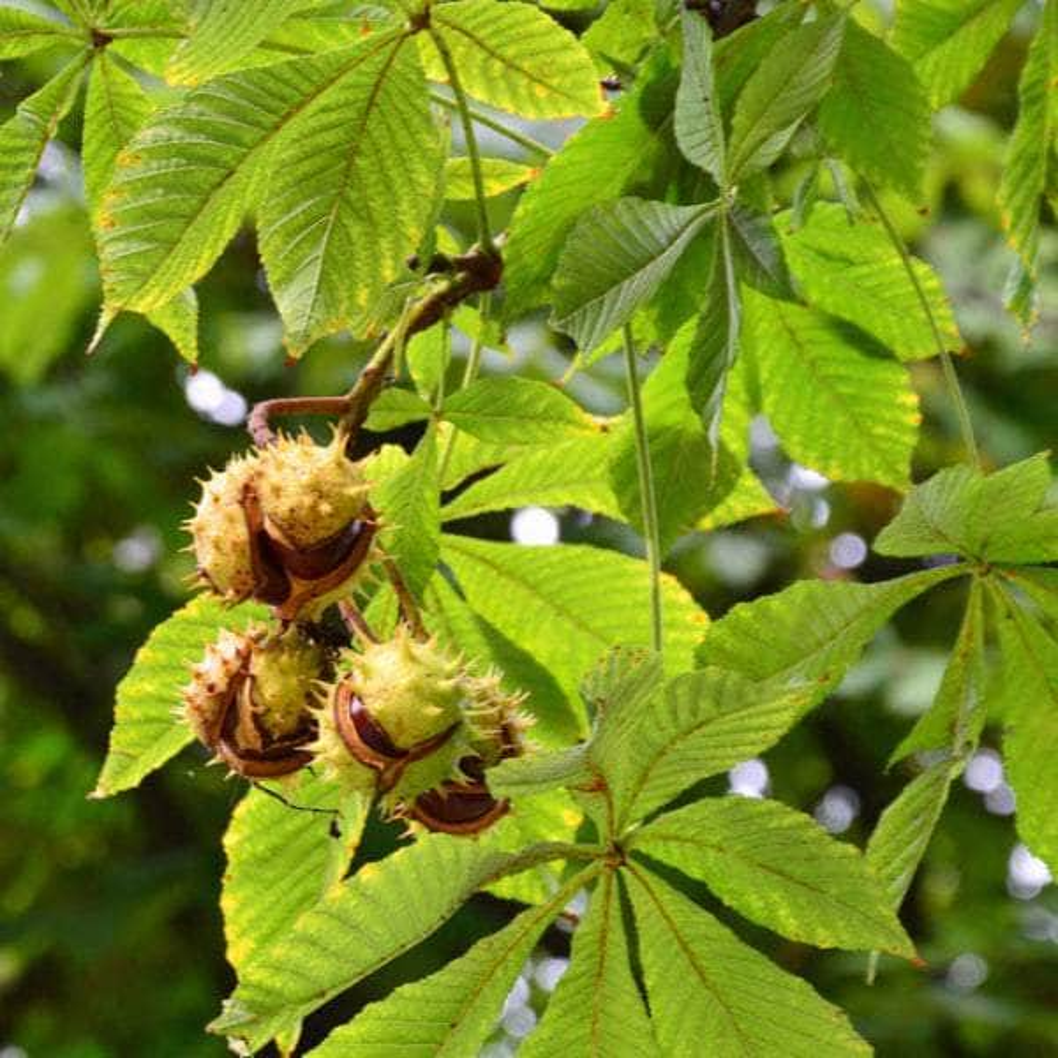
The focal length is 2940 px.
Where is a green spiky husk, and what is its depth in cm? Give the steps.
Location: (224, 531)
Endpoints: (224, 598), (231, 459)
Size in the image = √((231 - 224)² + (598 - 459)²) = 139 px
Physical size ≈ 4.6 cm
Depth = focal length · physical size / size in the image = 2940 · 4.6 / 139 = 97.3 cm
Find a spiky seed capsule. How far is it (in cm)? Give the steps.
Location: (420, 732)
Endpoints: (341, 676), (505, 804)
Size in the image = √((505 - 341)² + (804 - 676)²) = 208 px
Physical size ≈ 6.7 cm
Depth = focal length · physical size / size in the image = 2940 · 6.7 / 208 = 94.7 cm
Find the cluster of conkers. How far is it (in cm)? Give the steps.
Location: (314, 683)
Endpoints: (216, 475), (455, 831)
Size in the image = √((455 - 216)² + (831 - 475)²) = 429 px
Physical size ≈ 14.2 cm
Depth = focal length · physical size / size in the image = 2940 · 14.2 / 429 = 97.3 cm
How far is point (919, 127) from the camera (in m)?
1.059
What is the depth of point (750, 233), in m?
0.964
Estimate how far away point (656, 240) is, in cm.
94.9
